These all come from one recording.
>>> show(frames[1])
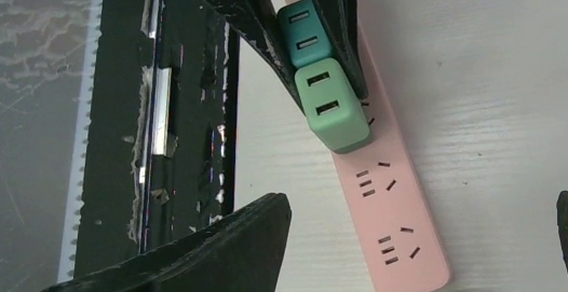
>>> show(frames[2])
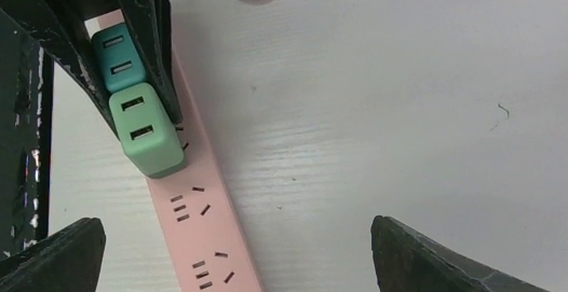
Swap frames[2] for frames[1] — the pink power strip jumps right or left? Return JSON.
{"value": "right"}

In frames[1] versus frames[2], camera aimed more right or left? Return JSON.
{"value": "left"}

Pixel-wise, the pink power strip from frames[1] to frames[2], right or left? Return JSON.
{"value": "left"}

